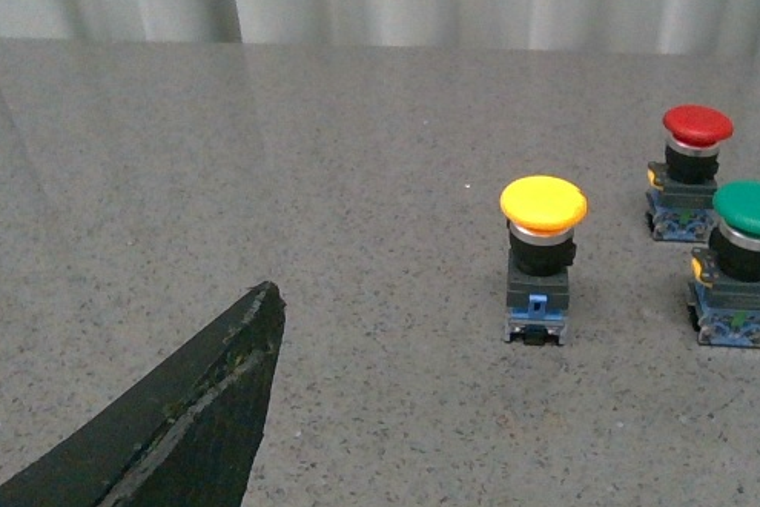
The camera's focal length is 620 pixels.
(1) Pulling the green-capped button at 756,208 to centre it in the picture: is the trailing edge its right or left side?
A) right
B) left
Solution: A) right
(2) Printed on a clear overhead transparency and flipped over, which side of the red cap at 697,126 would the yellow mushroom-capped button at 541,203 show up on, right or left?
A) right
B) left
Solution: A) right
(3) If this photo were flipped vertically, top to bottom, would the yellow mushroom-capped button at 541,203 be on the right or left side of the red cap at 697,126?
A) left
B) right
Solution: A) left
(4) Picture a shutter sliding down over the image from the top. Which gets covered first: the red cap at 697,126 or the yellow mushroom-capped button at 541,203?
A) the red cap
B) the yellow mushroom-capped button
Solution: A) the red cap
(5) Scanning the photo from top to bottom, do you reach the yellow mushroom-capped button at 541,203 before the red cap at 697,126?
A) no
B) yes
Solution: A) no
